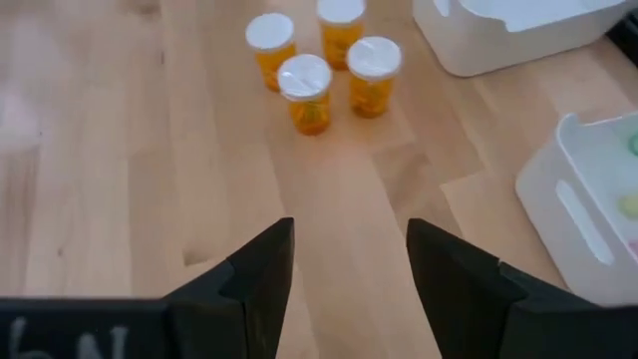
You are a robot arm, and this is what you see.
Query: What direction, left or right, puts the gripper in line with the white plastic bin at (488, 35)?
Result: Right.
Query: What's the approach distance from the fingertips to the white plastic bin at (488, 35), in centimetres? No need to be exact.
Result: ~21 cm.
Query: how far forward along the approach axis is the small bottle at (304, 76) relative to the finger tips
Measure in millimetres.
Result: ~181 mm.
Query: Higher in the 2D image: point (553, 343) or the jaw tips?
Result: The jaw tips.
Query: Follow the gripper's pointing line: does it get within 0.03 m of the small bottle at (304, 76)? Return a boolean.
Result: False
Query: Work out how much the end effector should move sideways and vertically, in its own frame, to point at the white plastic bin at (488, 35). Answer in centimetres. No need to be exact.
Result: Right: 14 cm; up: 8 cm.
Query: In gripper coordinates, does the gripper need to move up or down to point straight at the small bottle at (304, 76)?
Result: Up.
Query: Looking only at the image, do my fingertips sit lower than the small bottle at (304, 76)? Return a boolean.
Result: True.
